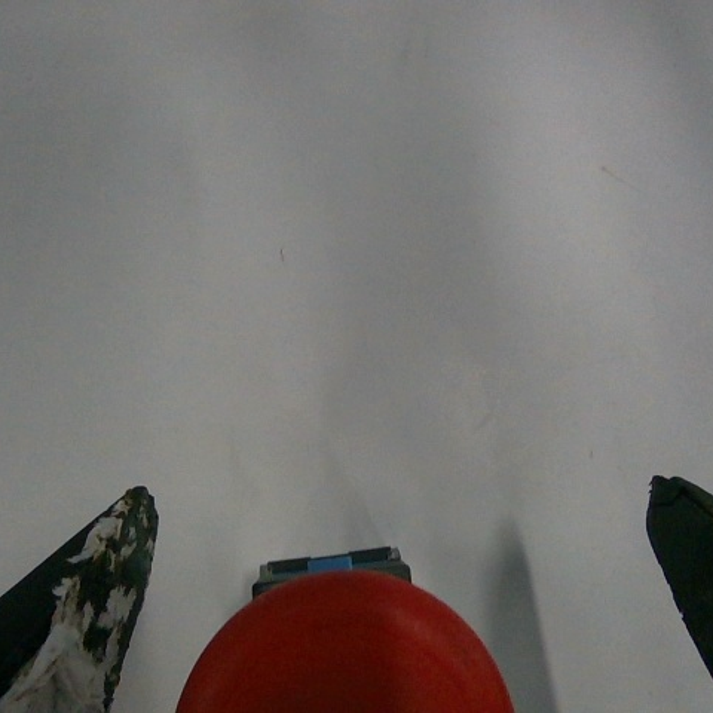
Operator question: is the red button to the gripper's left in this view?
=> yes
